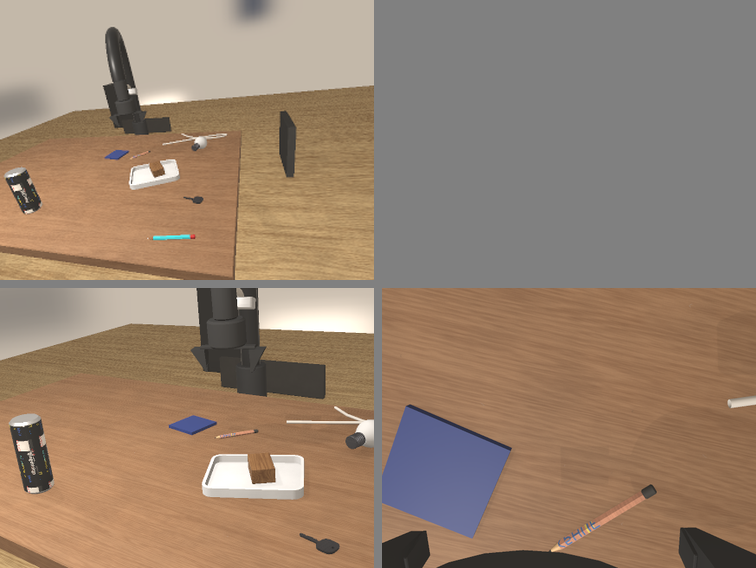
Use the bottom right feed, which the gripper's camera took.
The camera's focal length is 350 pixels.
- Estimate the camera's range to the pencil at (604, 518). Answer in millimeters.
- 256 mm
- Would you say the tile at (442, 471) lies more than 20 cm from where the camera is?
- Yes
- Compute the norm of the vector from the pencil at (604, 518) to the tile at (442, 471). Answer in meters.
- 0.121 m
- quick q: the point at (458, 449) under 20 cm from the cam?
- No
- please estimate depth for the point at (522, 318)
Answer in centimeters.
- 22.8 cm
